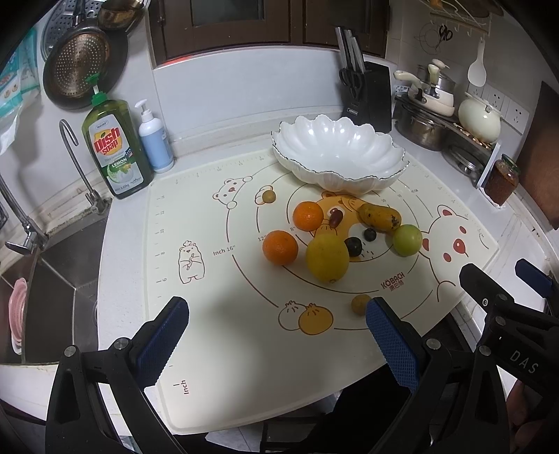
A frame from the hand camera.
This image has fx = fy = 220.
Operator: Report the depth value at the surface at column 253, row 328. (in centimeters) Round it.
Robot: 24cm
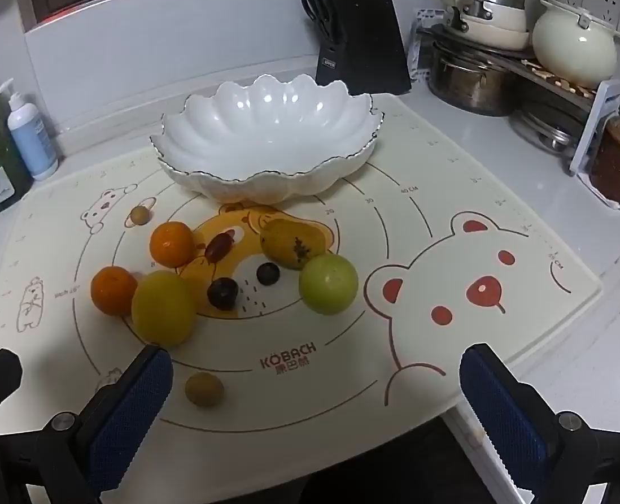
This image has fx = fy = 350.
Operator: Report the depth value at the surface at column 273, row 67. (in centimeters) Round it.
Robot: 59cm
